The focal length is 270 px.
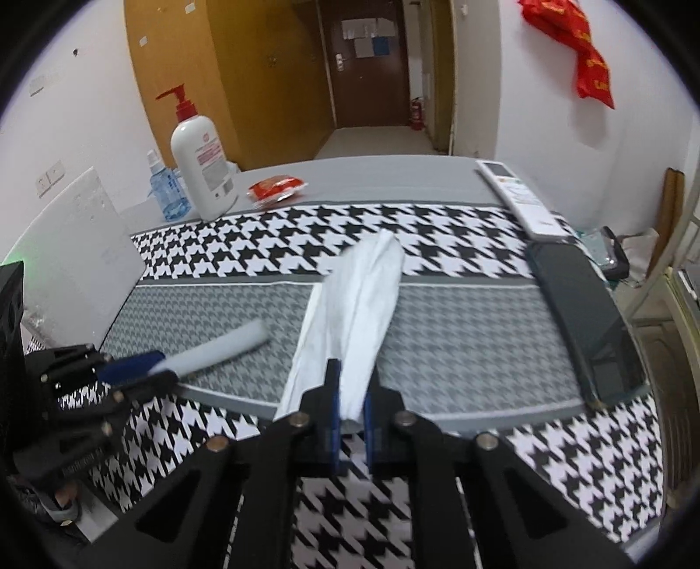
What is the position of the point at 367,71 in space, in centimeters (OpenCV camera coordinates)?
(21.4, -291.1, 253.3)

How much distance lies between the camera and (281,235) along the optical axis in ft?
0.91

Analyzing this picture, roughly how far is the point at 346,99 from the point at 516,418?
3.88 m

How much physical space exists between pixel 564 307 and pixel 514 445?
0.12 metres

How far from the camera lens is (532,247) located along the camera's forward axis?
207mm

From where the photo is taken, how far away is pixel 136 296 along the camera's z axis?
24.8 cm

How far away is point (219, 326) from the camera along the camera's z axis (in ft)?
0.67

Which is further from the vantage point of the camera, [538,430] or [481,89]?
[481,89]

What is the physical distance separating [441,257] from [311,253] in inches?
4.69

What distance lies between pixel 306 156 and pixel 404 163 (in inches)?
87.13

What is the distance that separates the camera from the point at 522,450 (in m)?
0.12

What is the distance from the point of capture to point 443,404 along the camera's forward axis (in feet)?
0.48

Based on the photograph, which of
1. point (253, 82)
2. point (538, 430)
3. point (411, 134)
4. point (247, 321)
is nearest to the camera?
point (538, 430)

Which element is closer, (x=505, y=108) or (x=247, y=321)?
(x=247, y=321)

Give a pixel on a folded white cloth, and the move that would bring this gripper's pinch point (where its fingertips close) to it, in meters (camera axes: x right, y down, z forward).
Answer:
(354, 306), offset (0.001, -0.032, 0.004)

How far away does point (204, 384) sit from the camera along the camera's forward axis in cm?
16.9

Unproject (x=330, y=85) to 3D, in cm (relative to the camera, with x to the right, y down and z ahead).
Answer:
(-26.8, -282.1, 273.5)

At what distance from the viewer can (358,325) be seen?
0.13 m
